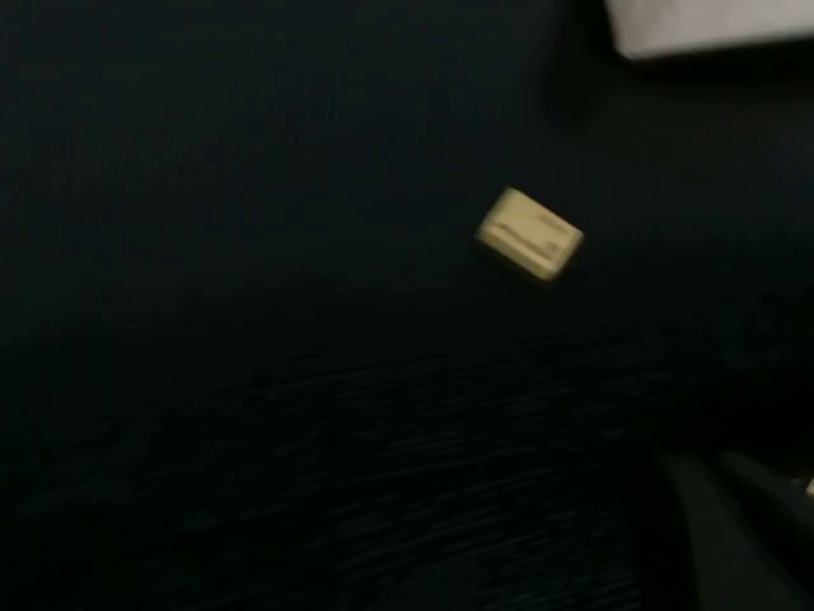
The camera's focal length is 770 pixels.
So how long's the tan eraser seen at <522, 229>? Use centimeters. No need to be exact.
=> Roughly 4 centimeters at its longest.
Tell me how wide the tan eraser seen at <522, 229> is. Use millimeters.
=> Around 27 millimeters, I'd say.
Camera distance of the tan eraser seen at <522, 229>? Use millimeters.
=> 327 millimeters from the camera.
